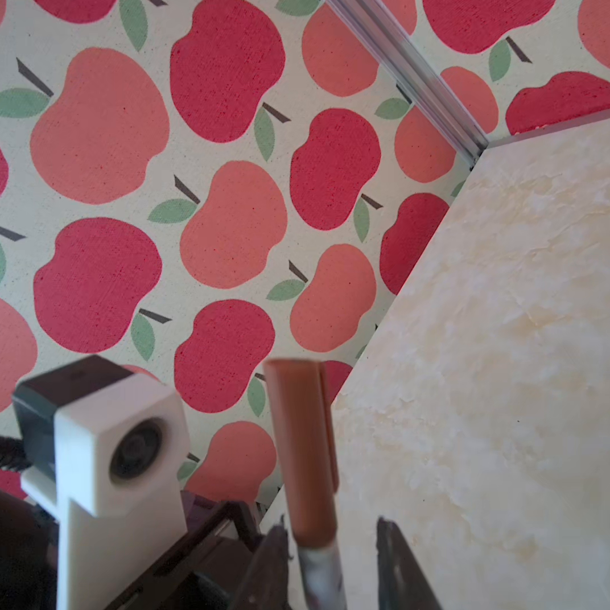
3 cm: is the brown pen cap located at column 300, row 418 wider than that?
No.
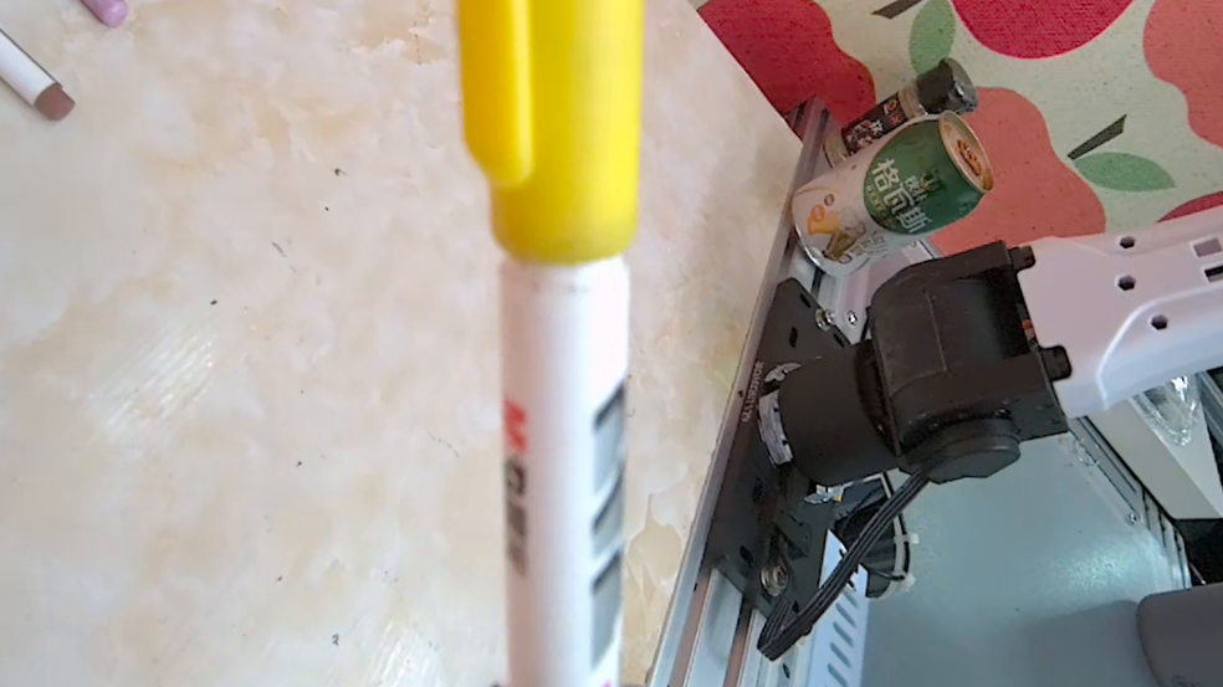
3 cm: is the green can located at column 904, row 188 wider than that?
Yes.
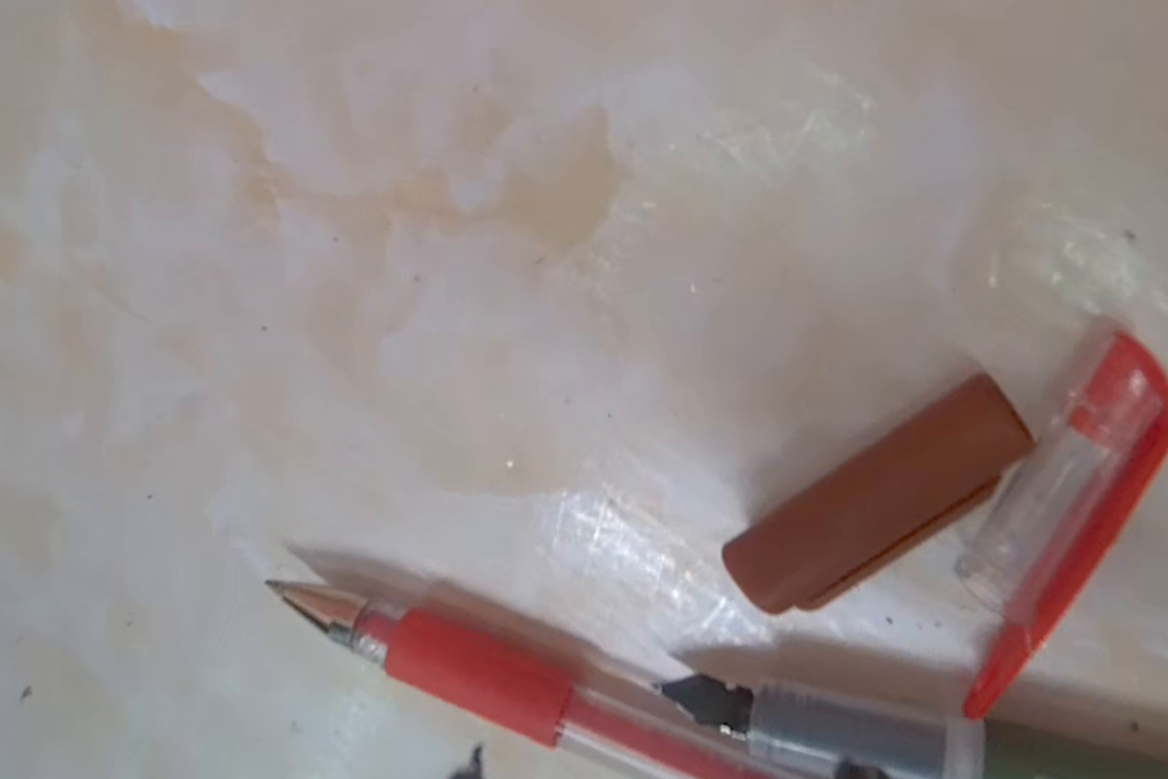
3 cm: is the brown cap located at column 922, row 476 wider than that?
No.
